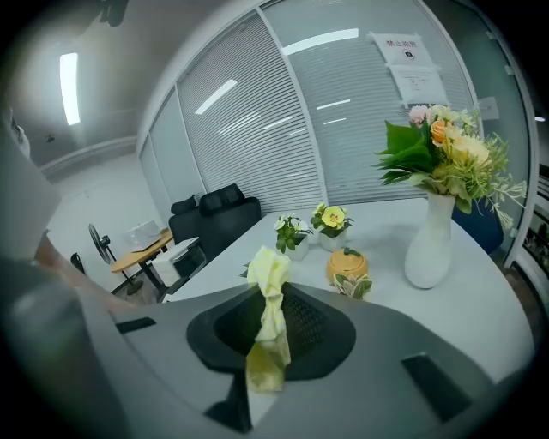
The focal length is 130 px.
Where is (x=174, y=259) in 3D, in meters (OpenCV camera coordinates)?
(-0.712, 0.292, 0.790)

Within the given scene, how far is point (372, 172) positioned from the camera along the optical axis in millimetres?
592

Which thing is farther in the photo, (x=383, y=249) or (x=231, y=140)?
(x=231, y=140)

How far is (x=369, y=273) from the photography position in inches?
10.54

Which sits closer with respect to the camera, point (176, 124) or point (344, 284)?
point (344, 284)

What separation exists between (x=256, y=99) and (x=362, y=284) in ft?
3.474

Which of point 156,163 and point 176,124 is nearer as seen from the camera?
point 176,124

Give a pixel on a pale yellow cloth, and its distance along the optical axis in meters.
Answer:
(270, 318), 0.094 meters

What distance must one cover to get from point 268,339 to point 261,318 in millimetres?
20

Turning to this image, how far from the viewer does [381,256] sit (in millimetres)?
296

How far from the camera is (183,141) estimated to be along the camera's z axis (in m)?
1.130

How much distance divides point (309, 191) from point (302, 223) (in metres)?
0.491

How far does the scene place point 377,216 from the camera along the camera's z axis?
0.480 metres

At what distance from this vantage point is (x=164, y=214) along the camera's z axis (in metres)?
2.149

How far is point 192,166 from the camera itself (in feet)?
3.959

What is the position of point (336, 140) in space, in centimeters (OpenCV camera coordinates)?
(35.6, -43.9, 60.9)

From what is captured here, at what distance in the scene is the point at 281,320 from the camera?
0.315 ft

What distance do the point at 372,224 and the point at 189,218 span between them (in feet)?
4.850
